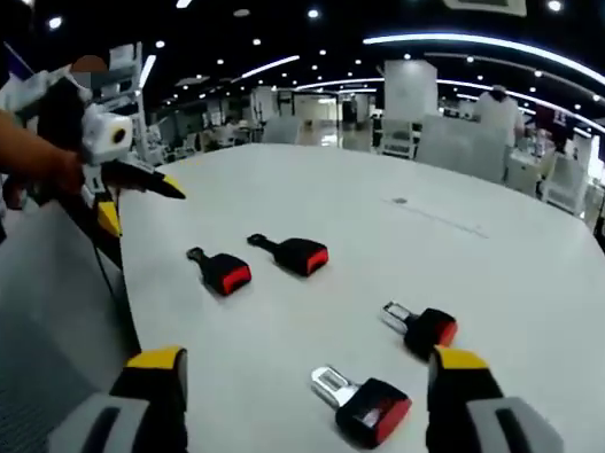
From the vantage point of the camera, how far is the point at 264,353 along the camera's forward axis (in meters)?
0.216

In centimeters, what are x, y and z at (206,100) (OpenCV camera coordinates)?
(-262.3, -355.4, 571.1)

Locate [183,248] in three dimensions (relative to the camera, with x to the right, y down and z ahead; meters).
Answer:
(-0.222, 0.038, 0.413)

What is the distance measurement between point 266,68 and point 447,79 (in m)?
4.576

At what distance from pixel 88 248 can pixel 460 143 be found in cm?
133.2

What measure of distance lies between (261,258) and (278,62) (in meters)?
6.317

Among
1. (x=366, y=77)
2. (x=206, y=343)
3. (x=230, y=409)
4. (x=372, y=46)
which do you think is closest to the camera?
(x=230, y=409)

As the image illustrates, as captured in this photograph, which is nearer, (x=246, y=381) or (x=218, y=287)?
(x=246, y=381)

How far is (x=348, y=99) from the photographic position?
5659 mm

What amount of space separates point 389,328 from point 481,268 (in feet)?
0.719

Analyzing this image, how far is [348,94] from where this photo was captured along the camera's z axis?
5.761 meters

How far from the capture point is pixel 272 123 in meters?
1.823

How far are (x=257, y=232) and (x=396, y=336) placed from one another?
12.40 inches

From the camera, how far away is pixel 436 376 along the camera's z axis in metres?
0.078

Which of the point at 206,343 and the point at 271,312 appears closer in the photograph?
the point at 206,343

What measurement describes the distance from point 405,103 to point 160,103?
20.118 feet

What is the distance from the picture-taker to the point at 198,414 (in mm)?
149

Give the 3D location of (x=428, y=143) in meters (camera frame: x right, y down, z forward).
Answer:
(0.621, -0.418, 1.037)

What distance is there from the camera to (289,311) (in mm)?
271

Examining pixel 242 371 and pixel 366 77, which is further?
pixel 366 77

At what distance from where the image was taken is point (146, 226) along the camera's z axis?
51.8cm

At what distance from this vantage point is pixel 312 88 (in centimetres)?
599.2

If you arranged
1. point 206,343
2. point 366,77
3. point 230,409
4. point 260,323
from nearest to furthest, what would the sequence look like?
point 230,409 → point 206,343 → point 260,323 → point 366,77
